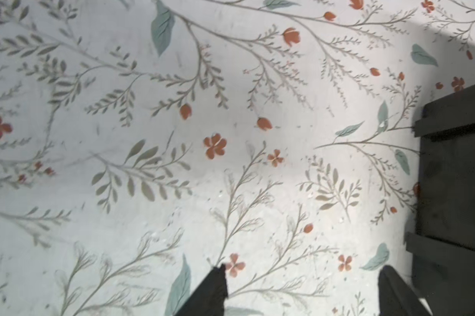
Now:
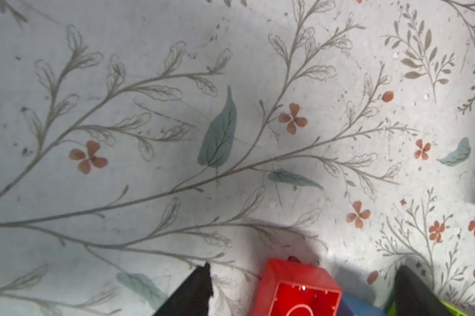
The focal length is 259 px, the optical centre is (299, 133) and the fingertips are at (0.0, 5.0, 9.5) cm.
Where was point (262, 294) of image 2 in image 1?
out of view
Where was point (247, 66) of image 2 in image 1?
[195, 235]
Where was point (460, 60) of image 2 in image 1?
[366, 183]
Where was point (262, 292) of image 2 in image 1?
out of view
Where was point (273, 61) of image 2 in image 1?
[214, 226]
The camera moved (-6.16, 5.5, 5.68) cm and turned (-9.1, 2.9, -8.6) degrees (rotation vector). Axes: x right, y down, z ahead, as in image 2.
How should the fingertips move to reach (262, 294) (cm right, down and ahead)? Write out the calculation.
In image 1: out of view, so can't triangulate
Depth by eye ~ 11.6 cm
Right of the camera ~ -1.7 cm
Down from the camera ~ 6.8 cm
From the fingertips = (right, down, depth) - fingertips = (-1.7, 6.8, 11.6) - (0.0, 5.0, 9.5) = (-1.7, 1.8, 2.1) cm
Between the fingers? no
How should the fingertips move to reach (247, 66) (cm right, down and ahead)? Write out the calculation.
In image 1: (195, 235)
Lens distortion: small, but non-square pixels can throw off triangulation
Depth by eye ~ 12.2 cm
Right of the camera ~ -2.5 cm
Down from the camera ~ -3.0 cm
From the fingertips = (right, down, depth) - fingertips = (-2.5, -3.0, 12.2) - (0.0, 5.0, 9.5) = (-2.5, -8.0, 2.7) cm
Between the fingers? no
